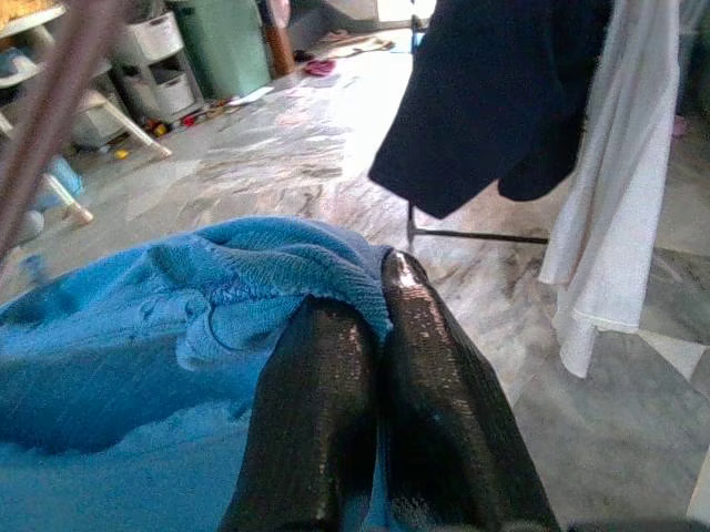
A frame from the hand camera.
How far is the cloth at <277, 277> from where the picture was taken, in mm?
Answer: 78 mm
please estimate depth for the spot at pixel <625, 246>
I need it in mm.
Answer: 566 mm
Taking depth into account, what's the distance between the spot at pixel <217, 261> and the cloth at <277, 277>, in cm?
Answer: 1.8 cm
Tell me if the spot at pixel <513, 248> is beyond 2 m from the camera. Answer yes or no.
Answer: no
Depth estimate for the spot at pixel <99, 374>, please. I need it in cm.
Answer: 12.5 cm
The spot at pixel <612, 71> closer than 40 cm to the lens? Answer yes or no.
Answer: no
